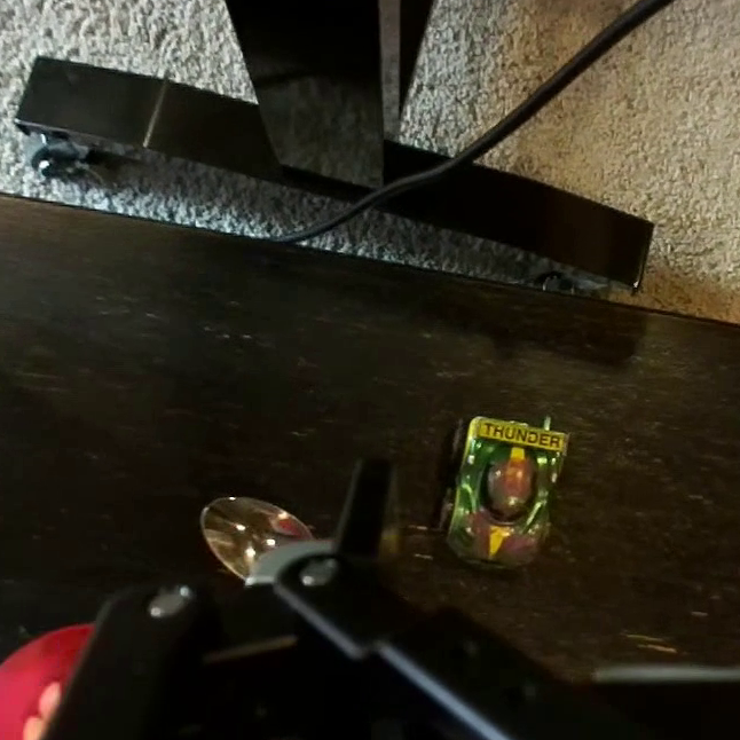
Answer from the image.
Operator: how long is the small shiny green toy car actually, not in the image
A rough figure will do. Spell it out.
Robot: seventy-nine millimetres
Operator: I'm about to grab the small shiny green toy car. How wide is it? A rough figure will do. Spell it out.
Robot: fifty-four millimetres
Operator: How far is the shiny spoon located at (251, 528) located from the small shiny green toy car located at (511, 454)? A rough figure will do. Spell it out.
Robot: one hundred forty-five millimetres
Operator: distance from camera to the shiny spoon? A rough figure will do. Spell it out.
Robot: four hundred fifty millimetres
